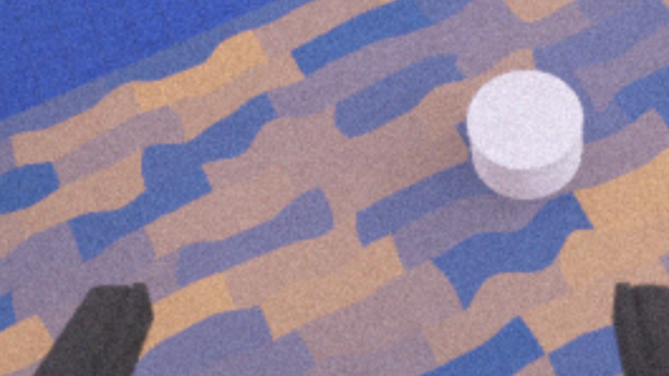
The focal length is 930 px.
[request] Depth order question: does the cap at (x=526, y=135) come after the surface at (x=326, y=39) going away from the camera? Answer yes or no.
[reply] No
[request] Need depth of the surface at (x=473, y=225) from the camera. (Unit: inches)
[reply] Around 9.2 in
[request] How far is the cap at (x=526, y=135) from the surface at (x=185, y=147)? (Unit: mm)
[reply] Around 96 mm
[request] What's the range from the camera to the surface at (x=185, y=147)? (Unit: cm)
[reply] Around 26.4 cm
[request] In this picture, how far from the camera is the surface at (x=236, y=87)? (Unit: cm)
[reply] Around 27.0 cm
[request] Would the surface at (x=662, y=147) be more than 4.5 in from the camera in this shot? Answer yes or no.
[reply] Yes
